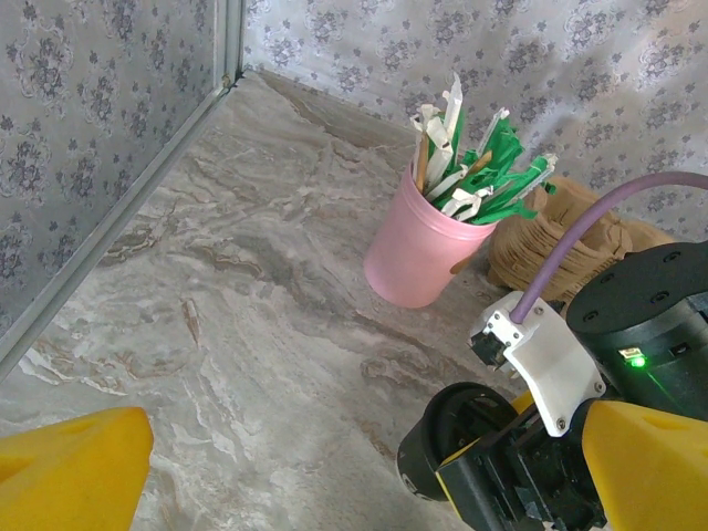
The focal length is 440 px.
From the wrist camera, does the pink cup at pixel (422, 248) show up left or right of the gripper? Right
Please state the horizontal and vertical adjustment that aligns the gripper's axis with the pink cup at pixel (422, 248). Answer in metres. Right by 0.058 metres, down by 0.100 metres
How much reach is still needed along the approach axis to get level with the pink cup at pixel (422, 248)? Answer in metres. 0.334 metres
